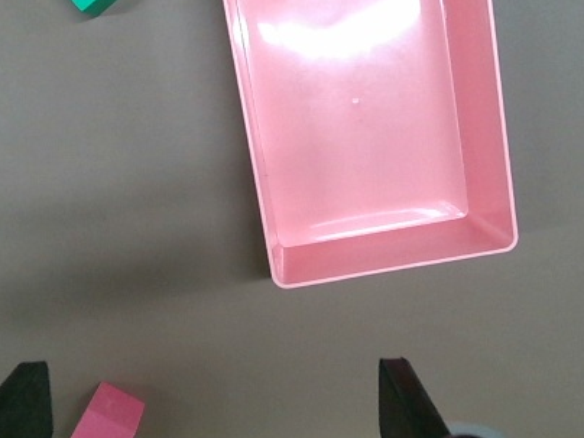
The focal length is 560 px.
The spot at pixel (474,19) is 0.05 m above the tabletop.
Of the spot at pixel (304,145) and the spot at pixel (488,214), the spot at pixel (488,214) is higher.
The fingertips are 0.47 m off the tabletop.
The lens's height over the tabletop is 0.62 m.
